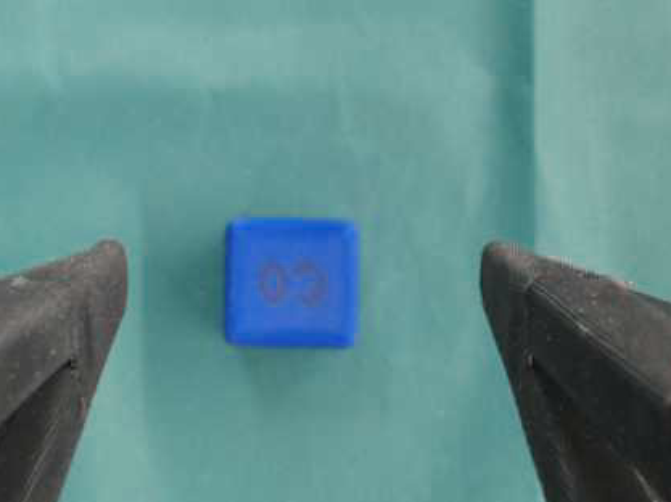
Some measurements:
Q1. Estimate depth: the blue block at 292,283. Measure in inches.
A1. 11.9 inches

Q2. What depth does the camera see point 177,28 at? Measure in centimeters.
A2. 34.4 centimeters

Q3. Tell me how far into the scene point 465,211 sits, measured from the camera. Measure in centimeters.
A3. 34.9 centimeters

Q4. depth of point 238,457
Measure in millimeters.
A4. 342 millimeters

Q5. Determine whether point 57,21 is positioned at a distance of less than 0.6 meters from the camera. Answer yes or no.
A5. yes

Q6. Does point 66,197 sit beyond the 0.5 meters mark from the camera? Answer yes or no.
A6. no

